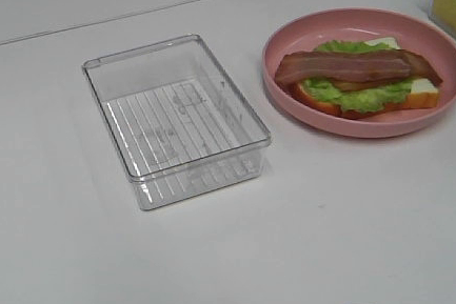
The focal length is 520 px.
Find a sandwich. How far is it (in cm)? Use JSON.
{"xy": [350, 80], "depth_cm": 53.1}
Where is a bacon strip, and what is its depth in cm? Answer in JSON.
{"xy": [388, 64], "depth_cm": 53.7}
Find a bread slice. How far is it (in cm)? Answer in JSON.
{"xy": [422, 97], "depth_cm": 52.5}
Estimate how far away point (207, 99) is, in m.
0.576
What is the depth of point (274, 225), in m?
0.456
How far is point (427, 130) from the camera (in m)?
0.525
